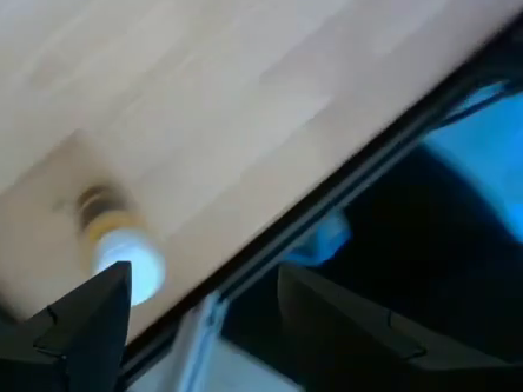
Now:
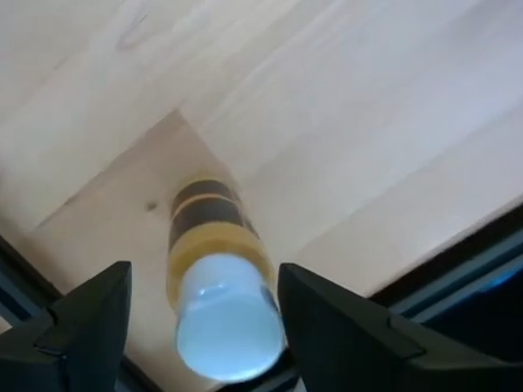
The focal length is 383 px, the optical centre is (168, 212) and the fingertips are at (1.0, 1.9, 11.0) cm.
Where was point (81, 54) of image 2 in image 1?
out of view
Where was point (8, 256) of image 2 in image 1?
out of view
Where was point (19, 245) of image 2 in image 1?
out of view
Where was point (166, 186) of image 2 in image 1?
[69, 191]
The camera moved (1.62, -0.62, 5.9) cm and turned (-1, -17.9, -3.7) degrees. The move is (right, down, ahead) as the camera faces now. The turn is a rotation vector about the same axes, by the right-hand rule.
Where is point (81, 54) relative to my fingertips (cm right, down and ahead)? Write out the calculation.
Match in image 1: out of view, so can't triangulate
Depth by eye: about 16.5 cm
Right of the camera = (x - centre x) * depth / focal length = (81 - 168) * 16.5 / 383 = -3.7 cm
Down from the camera = (y - centre y) * depth / focal length = (54 - 212) * 16.5 / 383 = -6.8 cm
Offset = (right, down, depth) - fingertips = (-3.7, -6.8, 16.5) - (1.0, 1.9, 11.0) = (-4.7, -8.7, 5.5) cm
Between the fingers? no
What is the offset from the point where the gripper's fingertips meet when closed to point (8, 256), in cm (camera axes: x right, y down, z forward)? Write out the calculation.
Match in image 1: out of view, so can't triangulate
Depth by eye: about 19.0 cm
Right of the camera = (x - centre x) * depth / focal length = (8 - 168) * 19.0 / 383 = -7.9 cm
Down from the camera = (y - centre y) * depth / focal length = (256 - 212) * 19.0 / 383 = 2.2 cm
Offset = (right, down, depth) - fingertips = (-7.9, 2.2, 19.0) - (1.0, 1.9, 11.0) = (-8.9, 0.3, 8.0) cm
Between the fingers? no
